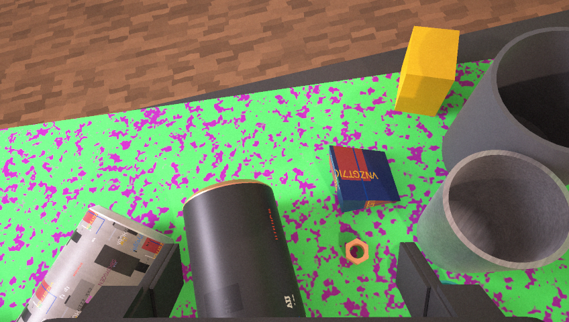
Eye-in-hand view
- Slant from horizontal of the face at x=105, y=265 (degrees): 28
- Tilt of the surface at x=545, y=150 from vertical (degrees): 0
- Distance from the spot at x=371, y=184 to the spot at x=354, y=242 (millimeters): 45
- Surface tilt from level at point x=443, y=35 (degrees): 0
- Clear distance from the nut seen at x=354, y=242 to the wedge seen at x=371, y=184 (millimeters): 23
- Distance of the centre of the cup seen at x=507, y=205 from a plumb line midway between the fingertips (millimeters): 116
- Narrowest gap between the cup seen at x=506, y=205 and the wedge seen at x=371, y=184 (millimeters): 18
